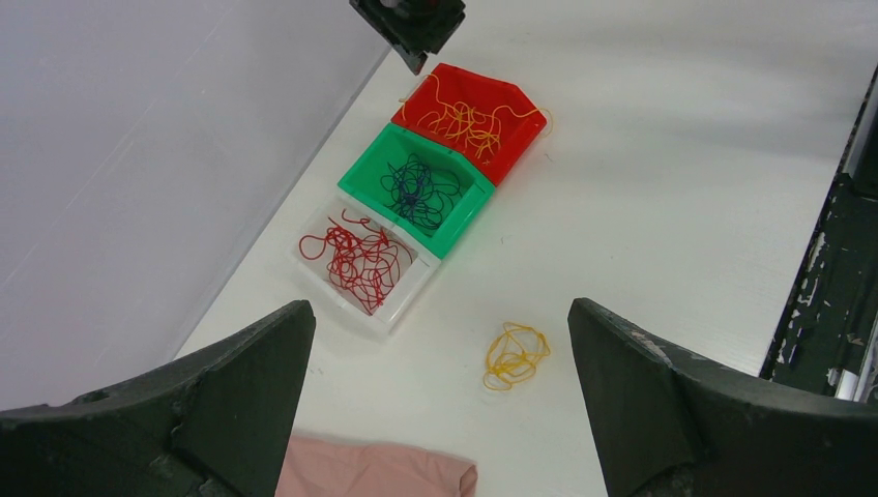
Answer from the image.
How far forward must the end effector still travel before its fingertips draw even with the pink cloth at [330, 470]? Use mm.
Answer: 47
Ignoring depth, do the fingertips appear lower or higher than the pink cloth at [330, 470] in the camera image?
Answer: higher
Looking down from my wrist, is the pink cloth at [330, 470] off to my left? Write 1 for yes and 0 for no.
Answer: 1
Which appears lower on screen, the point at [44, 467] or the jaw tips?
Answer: the point at [44, 467]
